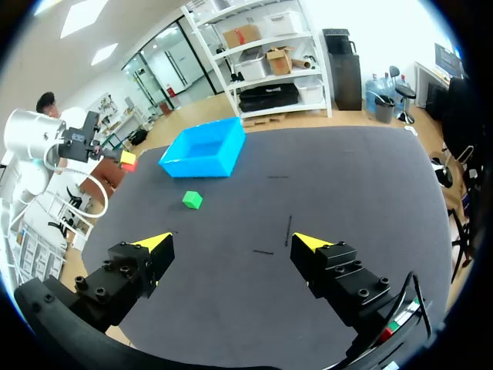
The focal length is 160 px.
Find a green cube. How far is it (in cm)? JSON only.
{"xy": [192, 199], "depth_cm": 36.3}
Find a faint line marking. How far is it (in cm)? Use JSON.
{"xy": [289, 230], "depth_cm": 26.2}
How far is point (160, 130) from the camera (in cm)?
322.5
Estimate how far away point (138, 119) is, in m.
3.579
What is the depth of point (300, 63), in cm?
127.6
